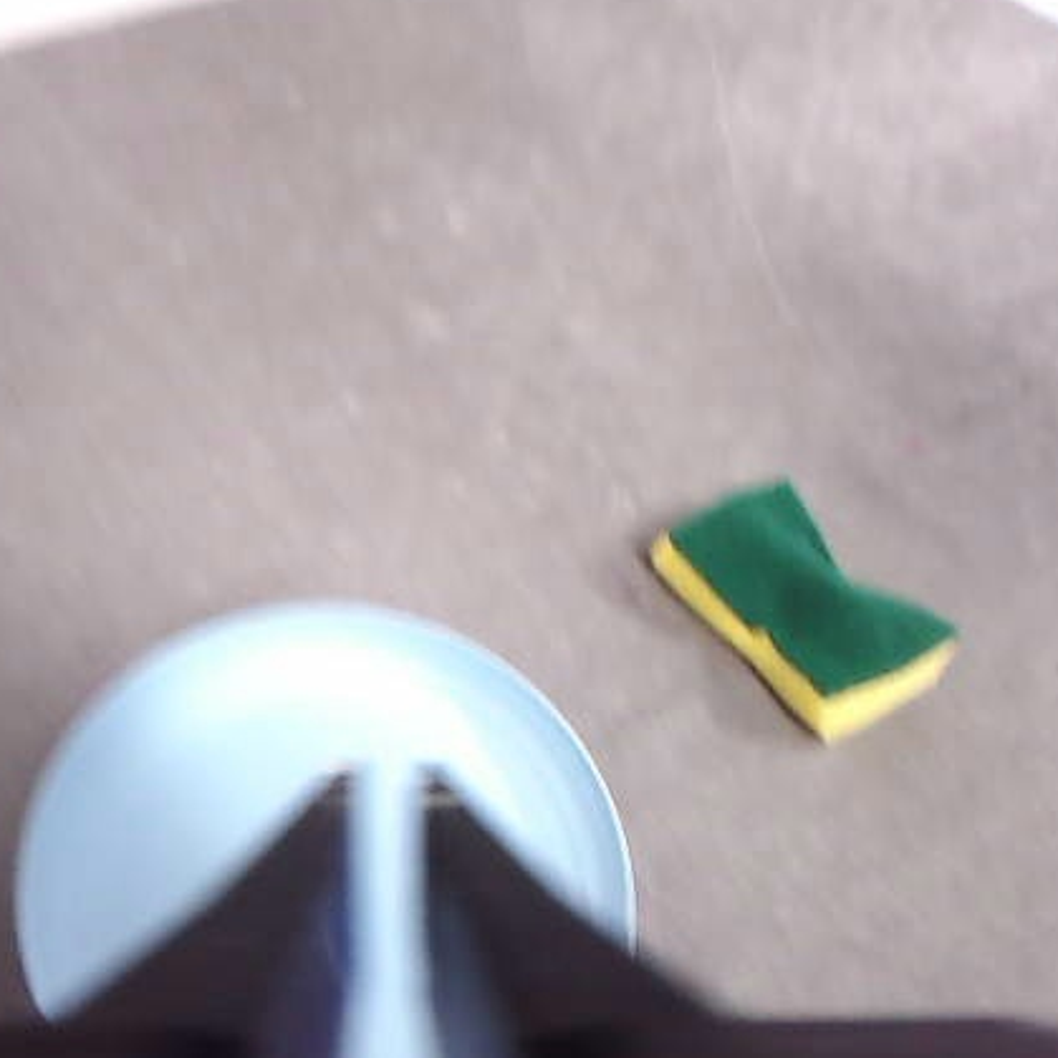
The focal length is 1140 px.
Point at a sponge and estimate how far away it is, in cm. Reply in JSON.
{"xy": [842, 650], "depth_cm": 45.4}
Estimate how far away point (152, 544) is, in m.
0.495
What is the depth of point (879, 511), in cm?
54.6
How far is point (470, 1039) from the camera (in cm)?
8.6
